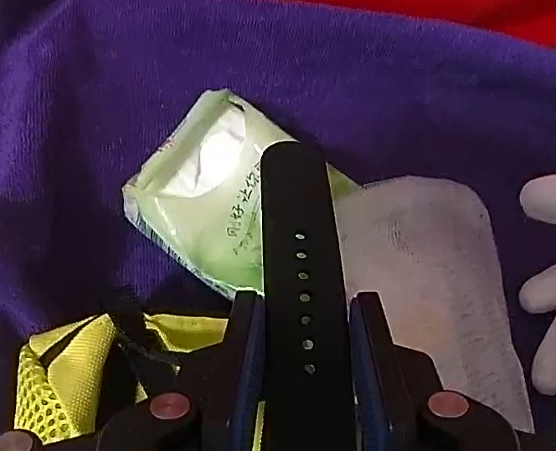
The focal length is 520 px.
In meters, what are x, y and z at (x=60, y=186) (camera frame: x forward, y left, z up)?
(0.159, 0.072, 0.012)

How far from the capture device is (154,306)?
171 mm

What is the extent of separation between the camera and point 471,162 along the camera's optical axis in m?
0.209

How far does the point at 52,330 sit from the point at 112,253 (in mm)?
39

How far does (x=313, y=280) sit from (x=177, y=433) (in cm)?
6.1

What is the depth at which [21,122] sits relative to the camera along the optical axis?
155 mm

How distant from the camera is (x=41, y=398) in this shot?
0.122m

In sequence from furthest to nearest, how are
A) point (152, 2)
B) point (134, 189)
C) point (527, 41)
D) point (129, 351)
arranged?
point (527, 41)
point (152, 2)
point (134, 189)
point (129, 351)

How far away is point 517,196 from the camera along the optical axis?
20.7 cm

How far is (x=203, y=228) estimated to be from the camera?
161mm

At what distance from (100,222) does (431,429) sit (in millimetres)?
131

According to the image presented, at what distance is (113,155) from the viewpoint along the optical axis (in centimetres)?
17.7

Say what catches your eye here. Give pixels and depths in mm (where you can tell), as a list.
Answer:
- black watch strap (306,266): 132 mm
- purple towel (113,99): 178 mm
- yellow mesh pouch (63,375)
- green tissue pack (205,199): 162 mm

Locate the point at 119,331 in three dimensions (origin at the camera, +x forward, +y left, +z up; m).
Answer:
(0.135, 0.044, -0.030)

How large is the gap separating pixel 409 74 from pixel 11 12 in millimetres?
166

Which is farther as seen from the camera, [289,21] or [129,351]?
[289,21]

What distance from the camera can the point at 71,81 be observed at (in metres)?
0.168

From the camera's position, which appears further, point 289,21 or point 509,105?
point 509,105
